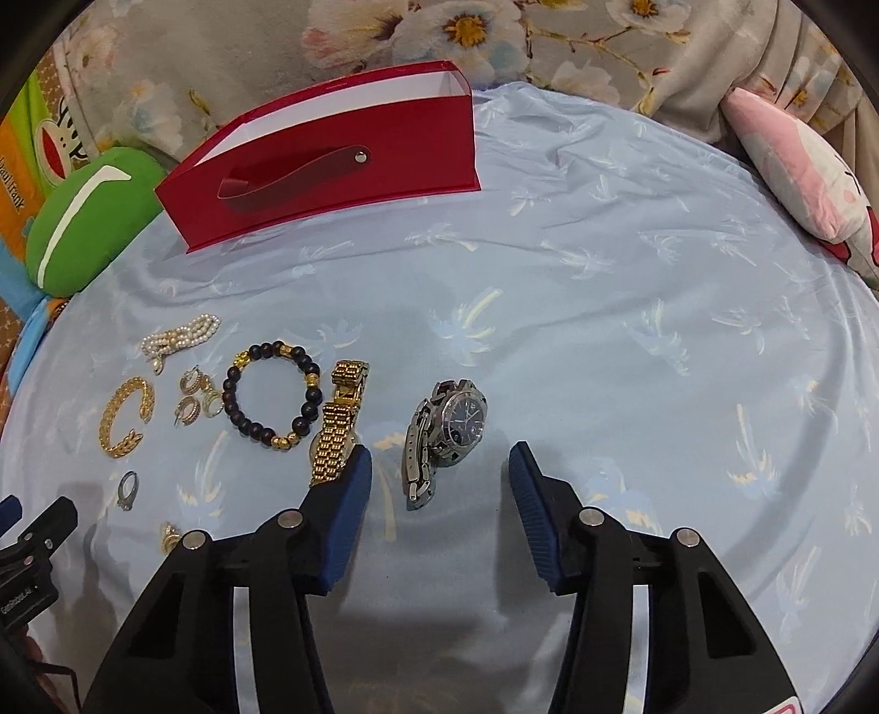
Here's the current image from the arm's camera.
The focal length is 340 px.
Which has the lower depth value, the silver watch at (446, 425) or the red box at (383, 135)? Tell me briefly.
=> The silver watch is nearer.
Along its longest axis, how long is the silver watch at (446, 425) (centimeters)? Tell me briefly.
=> Estimated 4.5 centimeters.
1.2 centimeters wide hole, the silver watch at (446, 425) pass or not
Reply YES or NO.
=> NO.
